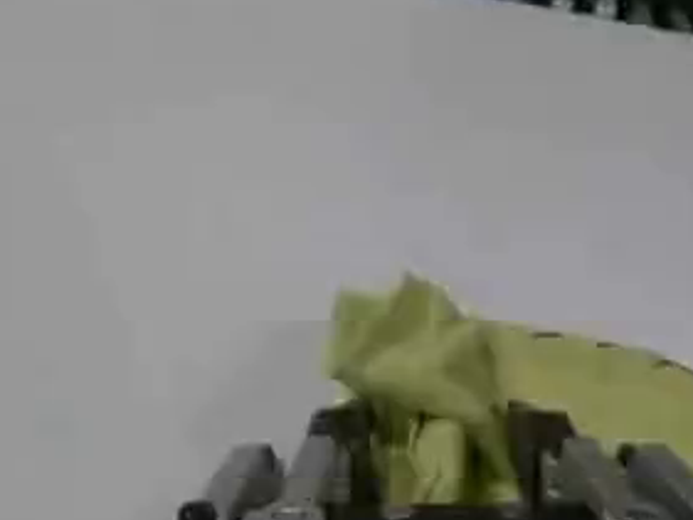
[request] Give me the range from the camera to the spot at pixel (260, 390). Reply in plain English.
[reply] I'd estimate 24.8 cm.
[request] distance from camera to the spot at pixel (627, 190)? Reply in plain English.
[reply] Roughly 37.8 cm from the viewpoint.
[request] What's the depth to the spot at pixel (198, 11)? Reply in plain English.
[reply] 50.0 cm.
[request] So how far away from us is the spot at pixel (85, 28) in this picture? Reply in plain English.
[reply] Maybe 45.8 cm.
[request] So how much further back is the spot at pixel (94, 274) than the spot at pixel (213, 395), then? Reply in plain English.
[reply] Close to 3.9 cm.
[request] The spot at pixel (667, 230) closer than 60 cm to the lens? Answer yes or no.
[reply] Yes
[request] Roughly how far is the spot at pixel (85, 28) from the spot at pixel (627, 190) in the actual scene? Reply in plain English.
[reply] approx 30.6 cm
